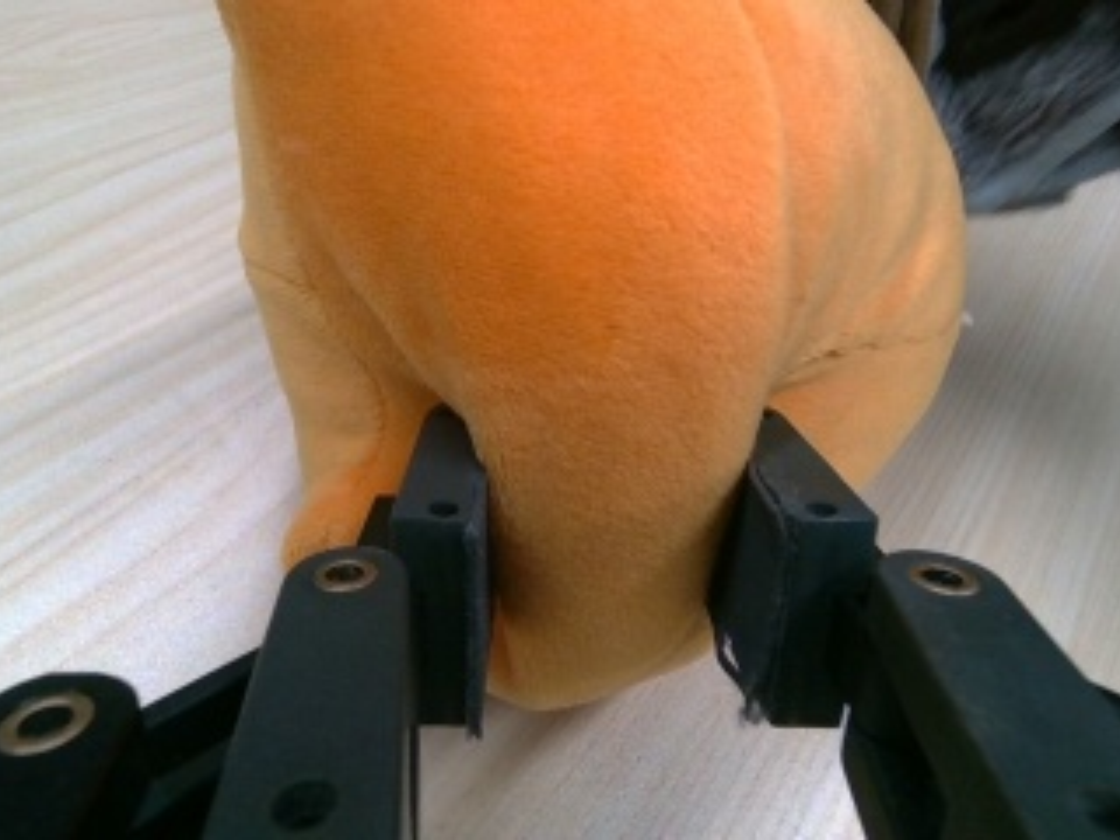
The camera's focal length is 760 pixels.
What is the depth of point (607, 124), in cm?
7.1
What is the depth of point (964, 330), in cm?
23.9
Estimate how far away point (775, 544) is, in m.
0.076
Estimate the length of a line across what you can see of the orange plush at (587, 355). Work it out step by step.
True span ≈ 10.5 cm
Edge pixels: (274, 355), (950, 355)
Span in pixels = 950 - 274 = 676 px
